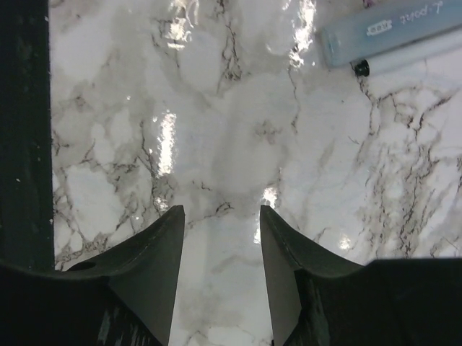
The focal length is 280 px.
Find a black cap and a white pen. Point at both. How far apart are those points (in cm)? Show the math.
Black cap: at (362, 68), depth ≈ 16.2 cm
White pen: at (384, 63), depth ≈ 16.0 cm
Difference across the image ≈ 1.2 cm
Depth difference = 16.2 - 16.0 = 0.2 cm
Total distance = sqrt(difference across the image^2 + depth difference^2) = sqrt(1.2^2 + 0.2^2) = 1.2 cm
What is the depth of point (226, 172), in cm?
19.2
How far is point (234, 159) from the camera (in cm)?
18.9
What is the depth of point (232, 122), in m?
0.181
